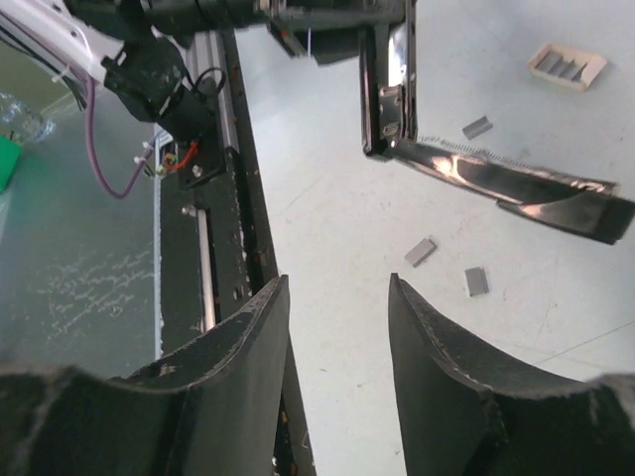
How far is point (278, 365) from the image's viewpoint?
119 mm

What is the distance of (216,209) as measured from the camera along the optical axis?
1.760ft

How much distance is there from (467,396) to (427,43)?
20.49 inches

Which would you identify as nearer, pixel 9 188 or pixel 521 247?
pixel 521 247

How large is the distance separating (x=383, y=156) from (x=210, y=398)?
24.8cm

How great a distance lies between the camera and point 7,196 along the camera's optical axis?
2.661 ft

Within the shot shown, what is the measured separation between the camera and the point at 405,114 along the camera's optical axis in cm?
28.3

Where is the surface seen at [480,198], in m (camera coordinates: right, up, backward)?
(0.149, 0.036, -0.382)

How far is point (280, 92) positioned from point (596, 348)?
1.558 feet

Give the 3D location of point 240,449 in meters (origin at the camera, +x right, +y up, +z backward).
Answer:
(-0.013, -0.037, -0.076)

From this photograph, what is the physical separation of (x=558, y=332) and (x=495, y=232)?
0.097 m

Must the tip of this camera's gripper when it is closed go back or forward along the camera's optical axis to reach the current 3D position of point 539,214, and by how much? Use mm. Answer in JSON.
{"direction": "forward", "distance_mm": 70}

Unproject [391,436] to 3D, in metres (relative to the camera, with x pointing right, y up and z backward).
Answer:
(0.058, -0.156, -0.332)

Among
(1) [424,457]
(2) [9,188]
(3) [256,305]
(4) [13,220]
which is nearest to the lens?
(1) [424,457]

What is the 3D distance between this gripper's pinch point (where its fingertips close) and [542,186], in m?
0.140

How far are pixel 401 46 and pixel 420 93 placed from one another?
193 millimetres

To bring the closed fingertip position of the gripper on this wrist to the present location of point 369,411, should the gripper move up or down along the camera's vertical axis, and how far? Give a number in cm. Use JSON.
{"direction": "down", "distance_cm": 12.5}

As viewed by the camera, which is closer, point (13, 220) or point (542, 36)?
point (542, 36)

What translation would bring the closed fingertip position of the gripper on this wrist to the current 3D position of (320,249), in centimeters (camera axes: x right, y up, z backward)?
(-0.3, 0.5, -29.1)

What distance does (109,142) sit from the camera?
0.728 m

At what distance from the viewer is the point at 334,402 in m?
0.365

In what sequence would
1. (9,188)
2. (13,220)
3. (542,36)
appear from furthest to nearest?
(9,188) → (13,220) → (542,36)

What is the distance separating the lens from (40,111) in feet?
2.952

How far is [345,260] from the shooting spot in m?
0.421

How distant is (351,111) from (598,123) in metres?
0.258

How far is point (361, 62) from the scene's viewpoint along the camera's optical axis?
295 millimetres

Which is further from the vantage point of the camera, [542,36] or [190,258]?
[190,258]
